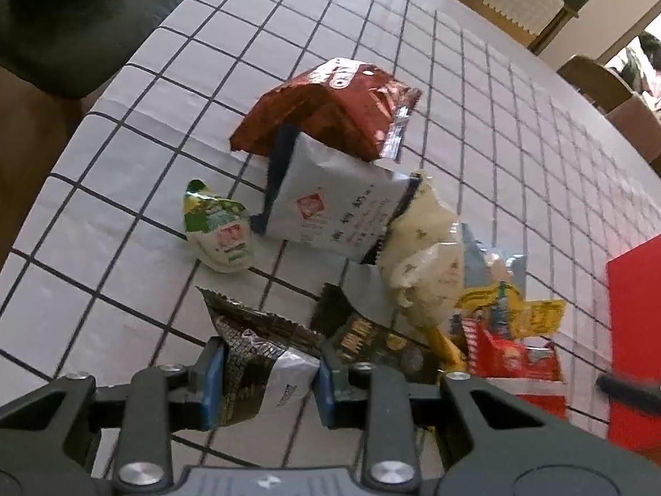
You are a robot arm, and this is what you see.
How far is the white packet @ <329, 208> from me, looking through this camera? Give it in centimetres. Approximately 21.3 centimetres.
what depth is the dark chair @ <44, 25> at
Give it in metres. Looks like 0.611 metres.
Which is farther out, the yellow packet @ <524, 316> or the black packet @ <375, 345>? That's the yellow packet.
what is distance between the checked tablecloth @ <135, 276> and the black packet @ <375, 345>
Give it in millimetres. About 121 millimetres apart.
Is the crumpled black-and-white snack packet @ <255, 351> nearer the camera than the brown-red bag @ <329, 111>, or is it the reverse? The crumpled black-and-white snack packet.
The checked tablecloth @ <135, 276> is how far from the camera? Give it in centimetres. It's 20.4 centimetres away.
